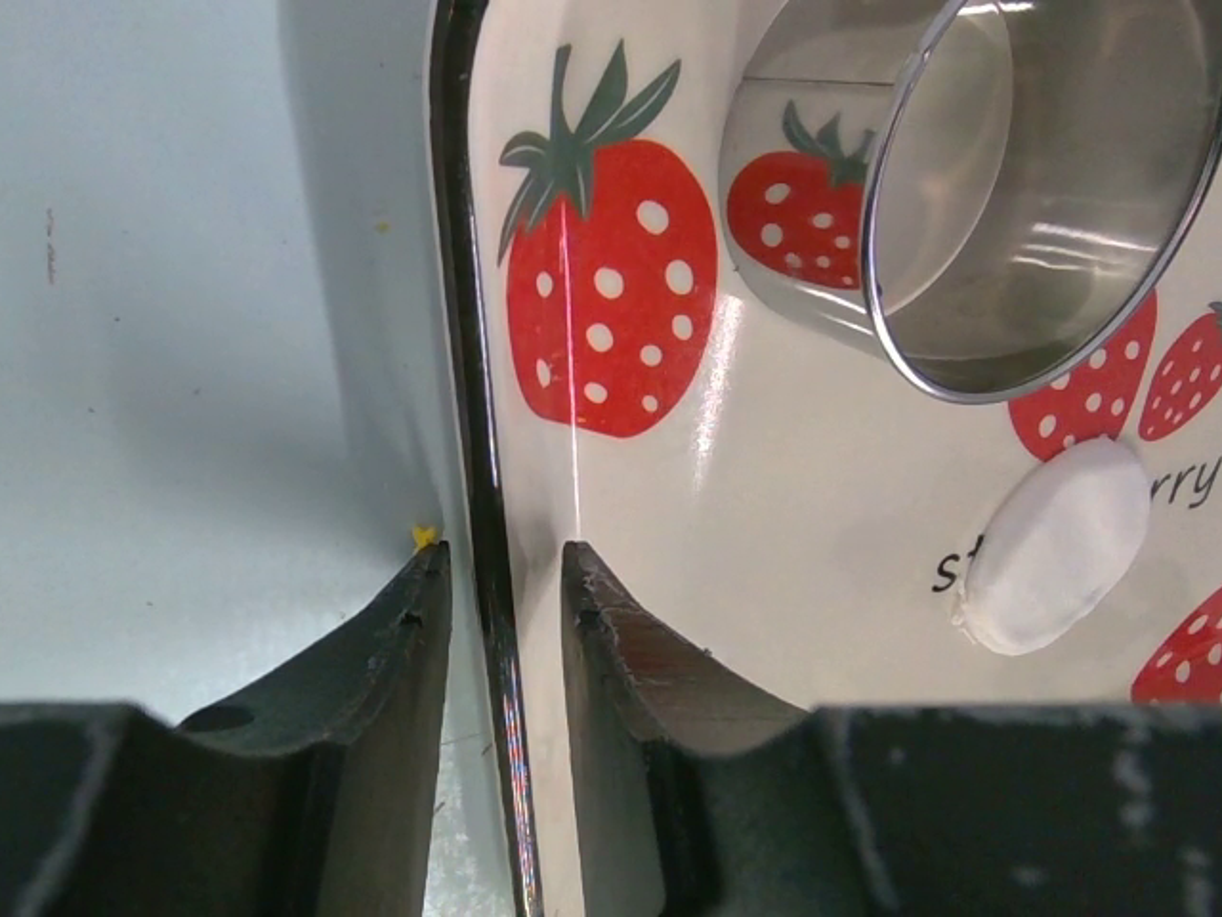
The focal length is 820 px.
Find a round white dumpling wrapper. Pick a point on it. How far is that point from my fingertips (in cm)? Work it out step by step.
Where the fingertips would meet: at (499, 565), depth ≈ 14.9 cm
Round white dumpling wrapper: at (1054, 545), depth ≈ 21.3 cm
Ahead = object depth - fingertip depth = 21.3 - 14.9 = 6.4 cm
Right of the fingertips ≈ 14.5 cm
Down from the fingertips ≈ 0.4 cm
Straight-line distance = √(ahead² + right² + down²) = √(6.4² + 14.5² + 0.4²) = 15.9 cm
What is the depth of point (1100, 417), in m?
0.205
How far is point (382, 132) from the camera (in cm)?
11.8
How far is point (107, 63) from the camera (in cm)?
10.2
